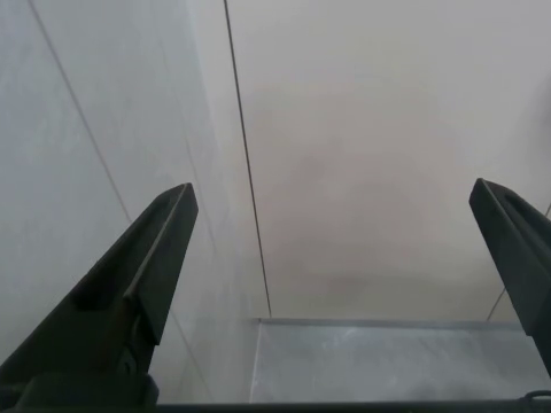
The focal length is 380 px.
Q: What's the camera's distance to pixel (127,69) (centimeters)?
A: 25.8 centimeters
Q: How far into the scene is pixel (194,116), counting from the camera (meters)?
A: 0.354 meters
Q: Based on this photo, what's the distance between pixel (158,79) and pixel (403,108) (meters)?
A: 0.232 meters
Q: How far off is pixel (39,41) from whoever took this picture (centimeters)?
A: 19.0 centimeters
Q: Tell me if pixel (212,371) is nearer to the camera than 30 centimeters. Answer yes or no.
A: no
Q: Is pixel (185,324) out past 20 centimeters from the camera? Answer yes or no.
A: yes
